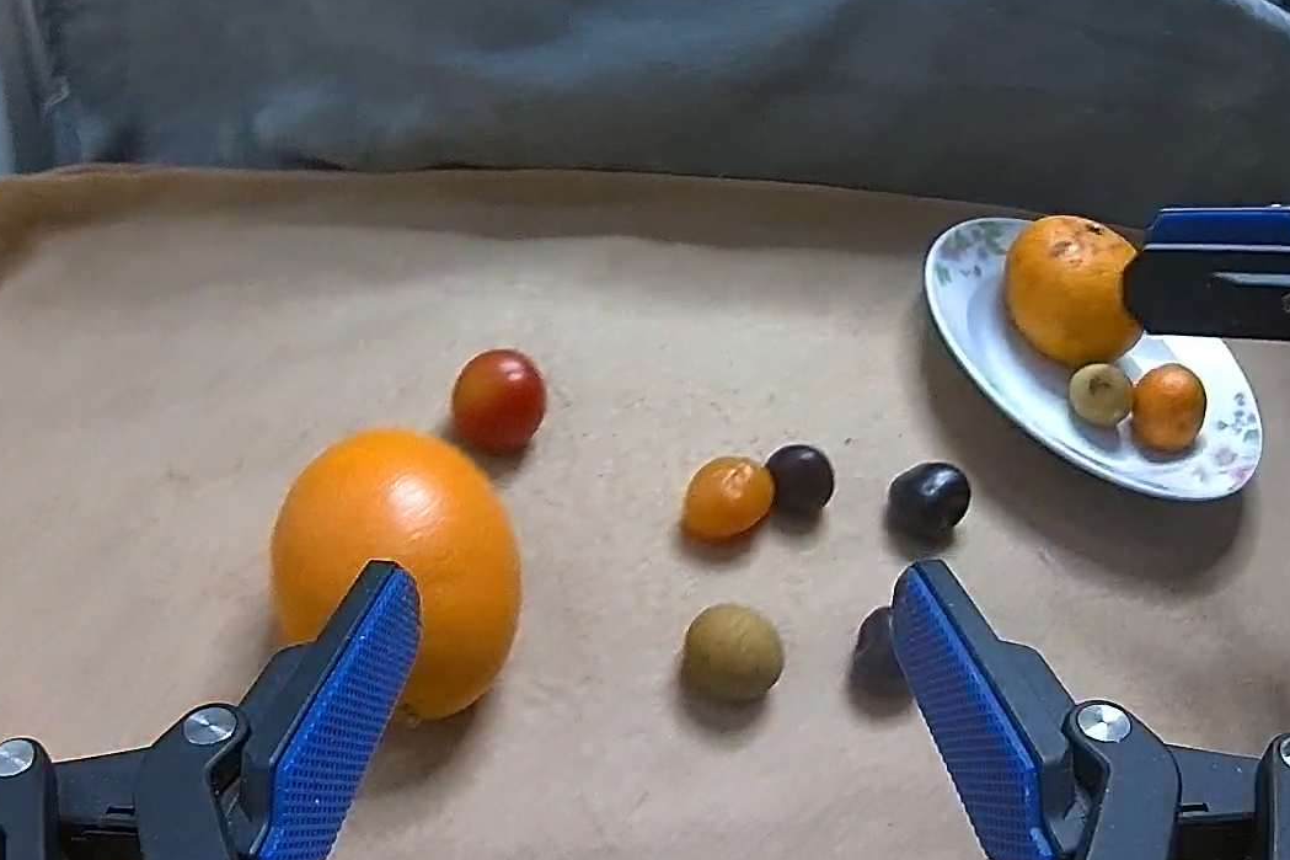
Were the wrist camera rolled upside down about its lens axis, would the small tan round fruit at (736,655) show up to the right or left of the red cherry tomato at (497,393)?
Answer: left
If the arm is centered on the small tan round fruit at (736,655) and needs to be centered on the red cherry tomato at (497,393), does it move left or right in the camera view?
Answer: left
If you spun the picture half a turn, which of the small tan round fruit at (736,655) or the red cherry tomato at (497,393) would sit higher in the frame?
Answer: the small tan round fruit
